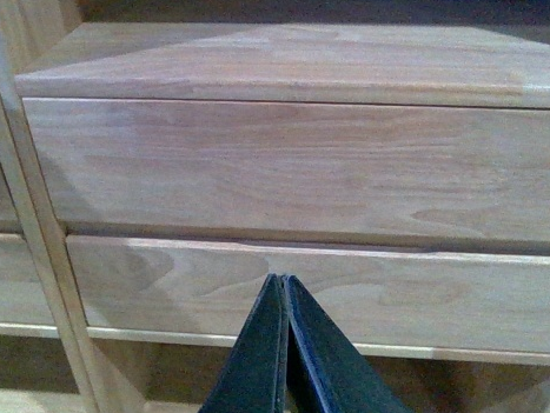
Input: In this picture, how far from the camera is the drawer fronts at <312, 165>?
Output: ~16.3 inches
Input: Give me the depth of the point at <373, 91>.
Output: ~14.7 inches
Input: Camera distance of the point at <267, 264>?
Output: ~19.4 inches
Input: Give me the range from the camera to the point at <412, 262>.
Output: ~19.2 inches
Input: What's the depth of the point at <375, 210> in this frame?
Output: ~17.5 inches
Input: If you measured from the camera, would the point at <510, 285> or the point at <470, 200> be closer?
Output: the point at <470, 200>
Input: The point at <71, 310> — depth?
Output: ~21.6 inches
